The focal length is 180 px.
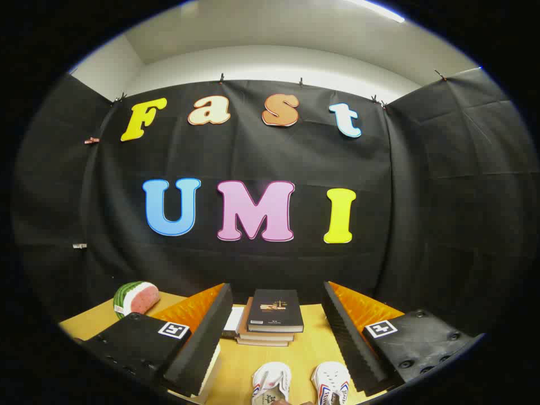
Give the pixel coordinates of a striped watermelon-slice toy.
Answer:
(136, 297)

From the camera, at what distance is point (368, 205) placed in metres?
0.874

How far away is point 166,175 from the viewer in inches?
32.40

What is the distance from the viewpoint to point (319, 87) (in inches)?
36.23

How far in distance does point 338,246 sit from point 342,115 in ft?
2.768

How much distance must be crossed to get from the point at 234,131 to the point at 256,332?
957 millimetres

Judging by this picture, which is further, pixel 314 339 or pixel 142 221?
pixel 142 221

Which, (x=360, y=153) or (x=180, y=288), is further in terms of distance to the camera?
(x=360, y=153)

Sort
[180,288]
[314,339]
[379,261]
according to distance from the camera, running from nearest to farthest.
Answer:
[314,339] → [180,288] → [379,261]

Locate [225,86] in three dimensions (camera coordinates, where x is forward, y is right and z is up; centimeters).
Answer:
(87.6, -27.8, 80.2)

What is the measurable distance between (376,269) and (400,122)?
3.493 ft

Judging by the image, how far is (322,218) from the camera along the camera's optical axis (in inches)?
33.51

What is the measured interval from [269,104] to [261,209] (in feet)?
2.133

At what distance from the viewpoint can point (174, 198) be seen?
82.0 cm

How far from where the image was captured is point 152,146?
2.712ft

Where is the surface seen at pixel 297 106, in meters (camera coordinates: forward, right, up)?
(0.886, 0.141, 0.616)

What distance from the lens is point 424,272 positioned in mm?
625

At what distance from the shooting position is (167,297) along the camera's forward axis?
671mm
